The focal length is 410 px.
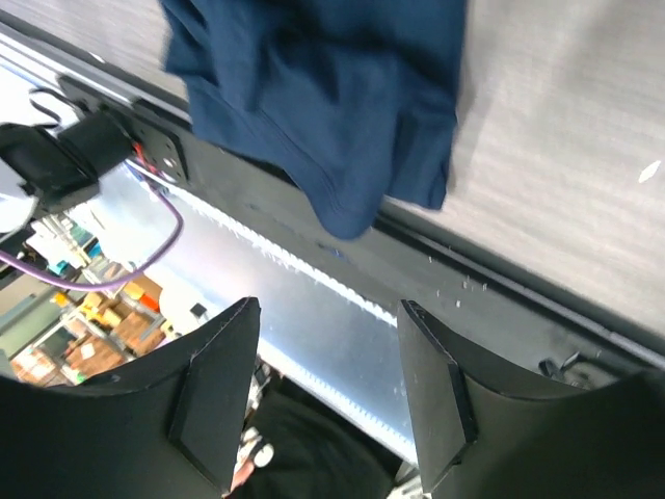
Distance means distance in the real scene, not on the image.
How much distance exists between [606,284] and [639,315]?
1.12 inches

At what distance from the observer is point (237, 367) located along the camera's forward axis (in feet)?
0.37

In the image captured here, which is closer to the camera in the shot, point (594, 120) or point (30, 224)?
point (594, 120)

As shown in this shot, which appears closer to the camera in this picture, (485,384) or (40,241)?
(485,384)

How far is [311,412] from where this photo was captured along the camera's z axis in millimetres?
1009

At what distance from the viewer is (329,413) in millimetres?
1007

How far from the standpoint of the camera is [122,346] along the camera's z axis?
339.7 cm

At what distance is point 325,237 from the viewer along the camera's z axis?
15.13 inches

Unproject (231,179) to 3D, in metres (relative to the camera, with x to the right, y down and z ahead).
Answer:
(-0.105, -0.071, 0.415)

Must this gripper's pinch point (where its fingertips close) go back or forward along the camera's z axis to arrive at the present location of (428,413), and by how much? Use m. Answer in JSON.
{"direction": "back", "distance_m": 0.050}

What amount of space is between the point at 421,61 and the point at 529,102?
0.185 ft

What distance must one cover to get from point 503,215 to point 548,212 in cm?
2.7

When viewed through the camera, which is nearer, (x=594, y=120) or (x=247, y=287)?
(x=594, y=120)

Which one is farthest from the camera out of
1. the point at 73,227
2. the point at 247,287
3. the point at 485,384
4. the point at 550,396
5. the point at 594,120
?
the point at 73,227

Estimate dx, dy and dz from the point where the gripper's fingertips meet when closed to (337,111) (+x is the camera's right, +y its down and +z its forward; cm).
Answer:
(0.4, -8.9, 6.0)

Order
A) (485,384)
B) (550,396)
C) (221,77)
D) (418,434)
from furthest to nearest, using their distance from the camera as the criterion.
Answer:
(221,77) > (418,434) > (485,384) > (550,396)

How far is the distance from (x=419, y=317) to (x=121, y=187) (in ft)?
2.12

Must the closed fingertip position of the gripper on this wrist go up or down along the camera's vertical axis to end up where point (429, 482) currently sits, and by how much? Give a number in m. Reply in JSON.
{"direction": "down", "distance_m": 0.038}

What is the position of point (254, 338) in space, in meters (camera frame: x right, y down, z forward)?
(-0.026, 0.029, 0.133)

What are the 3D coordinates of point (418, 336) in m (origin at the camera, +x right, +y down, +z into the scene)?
(0.023, 0.024, 0.111)

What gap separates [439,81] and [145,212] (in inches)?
22.35

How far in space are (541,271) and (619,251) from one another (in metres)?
0.05

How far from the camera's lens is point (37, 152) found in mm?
385

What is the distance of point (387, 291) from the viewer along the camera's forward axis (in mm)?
387

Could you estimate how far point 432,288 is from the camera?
344 mm

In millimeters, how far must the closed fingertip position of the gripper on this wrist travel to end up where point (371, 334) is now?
334

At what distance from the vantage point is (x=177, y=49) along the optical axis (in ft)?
0.92
